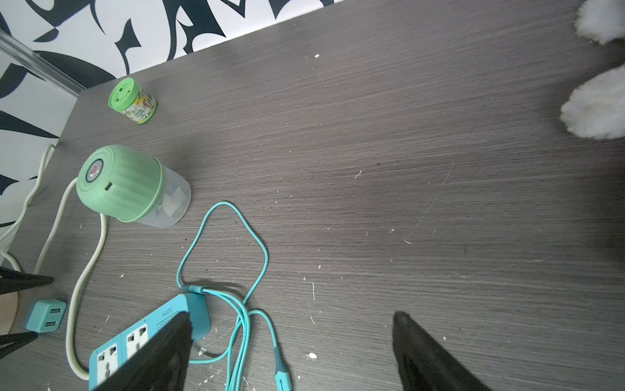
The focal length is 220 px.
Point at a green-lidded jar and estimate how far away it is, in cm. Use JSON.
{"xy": [133, 102], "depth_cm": 43.3}
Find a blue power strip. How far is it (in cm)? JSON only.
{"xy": [114, 353], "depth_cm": 27.0}
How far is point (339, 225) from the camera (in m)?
0.252
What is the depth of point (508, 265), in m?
0.189
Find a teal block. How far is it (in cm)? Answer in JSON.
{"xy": [46, 312], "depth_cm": 34.4}
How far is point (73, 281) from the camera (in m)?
0.389
